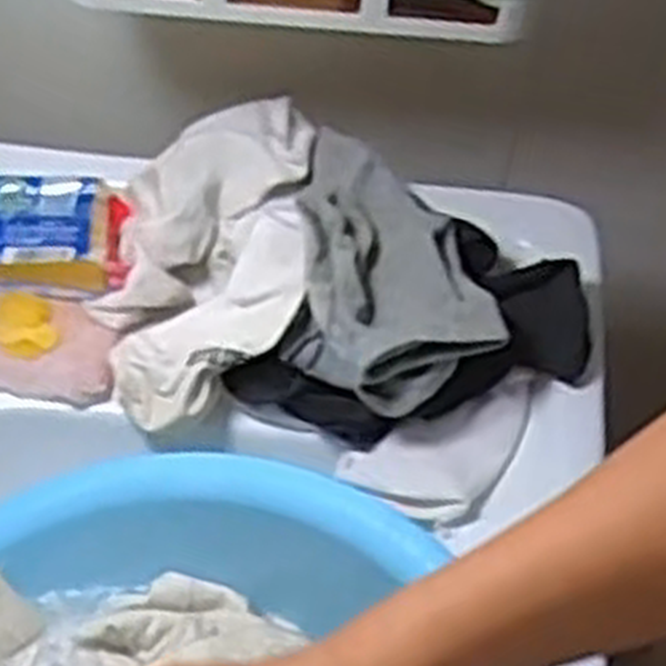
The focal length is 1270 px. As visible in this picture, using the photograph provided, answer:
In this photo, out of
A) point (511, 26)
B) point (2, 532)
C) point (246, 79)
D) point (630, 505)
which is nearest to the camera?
point (630, 505)

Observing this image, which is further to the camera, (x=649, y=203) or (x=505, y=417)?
(x=649, y=203)

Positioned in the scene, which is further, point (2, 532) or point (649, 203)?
point (649, 203)

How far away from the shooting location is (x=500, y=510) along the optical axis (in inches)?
26.74

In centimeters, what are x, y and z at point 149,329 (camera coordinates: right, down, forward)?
(-10.4, -0.2, 71.6)

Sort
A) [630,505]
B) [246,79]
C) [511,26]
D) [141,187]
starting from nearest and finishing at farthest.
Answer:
[630,505], [511,26], [141,187], [246,79]

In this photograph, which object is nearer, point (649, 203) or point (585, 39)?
point (585, 39)

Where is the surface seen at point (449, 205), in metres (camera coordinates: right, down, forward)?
(0.066, -0.073, 0.748)

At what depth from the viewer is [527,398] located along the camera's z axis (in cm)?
69.8

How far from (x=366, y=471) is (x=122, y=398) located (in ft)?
0.461

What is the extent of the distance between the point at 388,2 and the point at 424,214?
12.7cm

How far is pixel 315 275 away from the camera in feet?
2.253

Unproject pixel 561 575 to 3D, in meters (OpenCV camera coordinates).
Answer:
(0.073, 0.078, 0.412)

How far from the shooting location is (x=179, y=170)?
743 mm

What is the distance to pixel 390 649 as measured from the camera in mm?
417

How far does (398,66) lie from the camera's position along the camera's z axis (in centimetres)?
80.8

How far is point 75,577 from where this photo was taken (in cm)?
67.2

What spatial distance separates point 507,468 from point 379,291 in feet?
0.382

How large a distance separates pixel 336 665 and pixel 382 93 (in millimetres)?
490

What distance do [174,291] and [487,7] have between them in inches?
8.88

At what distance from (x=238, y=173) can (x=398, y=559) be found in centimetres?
29.6

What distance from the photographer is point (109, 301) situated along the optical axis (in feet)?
2.336

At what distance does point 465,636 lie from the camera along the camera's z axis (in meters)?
0.415
